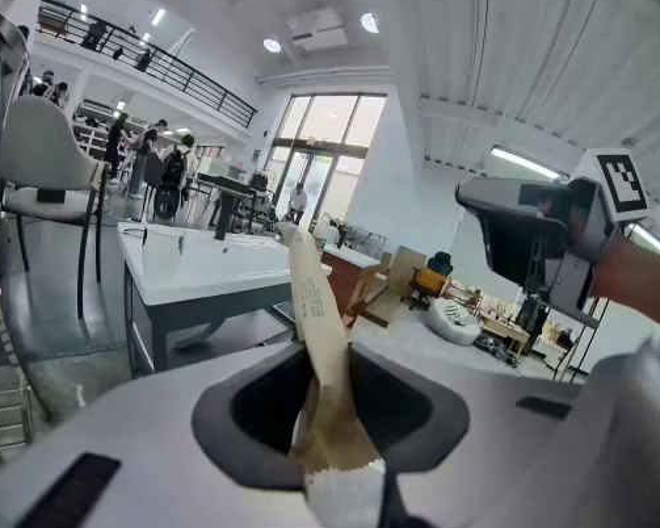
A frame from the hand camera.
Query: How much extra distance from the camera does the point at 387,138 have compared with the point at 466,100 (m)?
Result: 2.22
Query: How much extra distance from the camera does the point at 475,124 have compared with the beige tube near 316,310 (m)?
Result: 1.59
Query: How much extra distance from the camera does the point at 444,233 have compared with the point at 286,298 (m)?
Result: 2.98
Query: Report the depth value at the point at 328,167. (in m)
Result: 4.63
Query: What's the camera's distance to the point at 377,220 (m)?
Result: 4.04
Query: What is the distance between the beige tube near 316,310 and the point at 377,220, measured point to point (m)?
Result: 4.17
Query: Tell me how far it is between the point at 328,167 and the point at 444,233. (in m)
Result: 3.12
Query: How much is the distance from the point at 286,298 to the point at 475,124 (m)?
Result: 2.75
